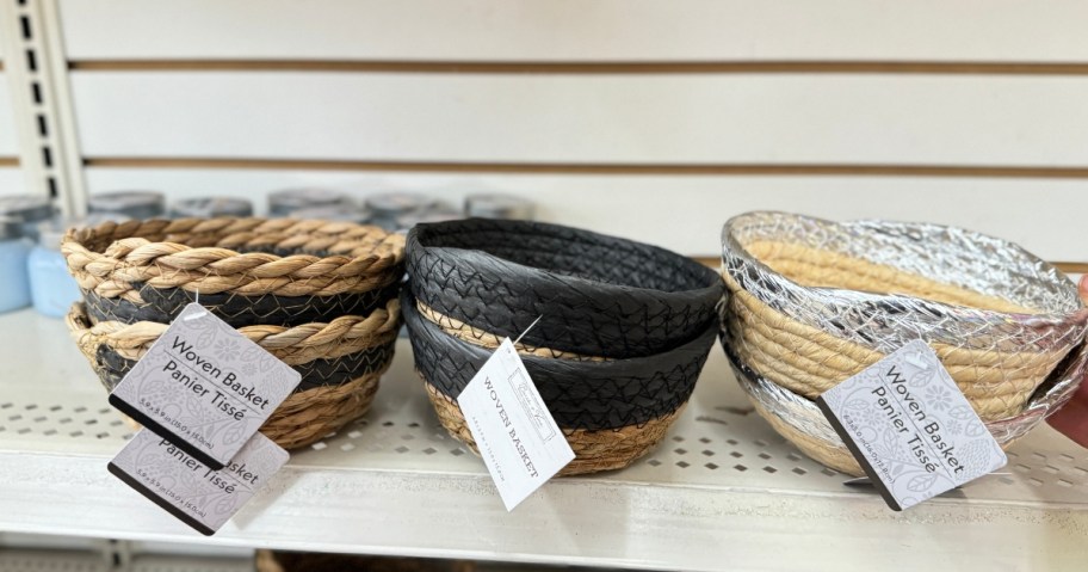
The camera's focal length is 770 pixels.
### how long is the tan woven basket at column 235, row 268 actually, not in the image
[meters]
0.149m.

